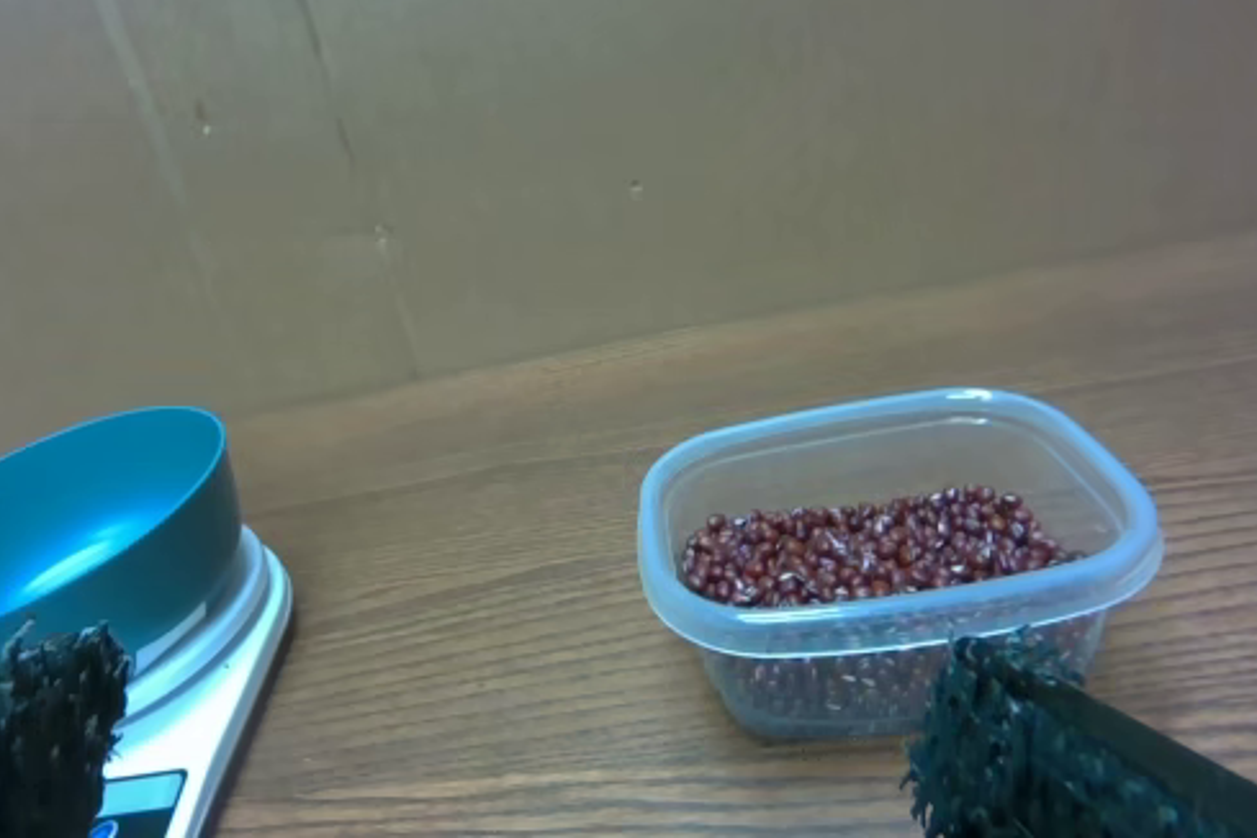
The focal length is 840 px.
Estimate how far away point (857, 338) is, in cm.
54.2
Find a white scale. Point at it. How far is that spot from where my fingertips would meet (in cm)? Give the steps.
Where the fingertips would meet: at (531, 678), depth ~ 9.5 cm
White scale: at (206, 667), depth ~ 35.8 cm
Ahead = object depth - fingertip depth = 35.8 - 9.5 = 26.3 cm
Right of the fingertips ~ -14.0 cm
Down from the fingertips ~ 9.2 cm
Straight-line distance = sqrt(ahead**2 + right**2 + down**2) = sqrt(26.3**2 + (-14.0)**2 + 9.2**2) = 31.2 cm
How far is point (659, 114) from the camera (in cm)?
55.7
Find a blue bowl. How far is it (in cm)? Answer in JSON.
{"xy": [80, 538], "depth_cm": 43.4}
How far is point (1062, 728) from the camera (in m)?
0.074
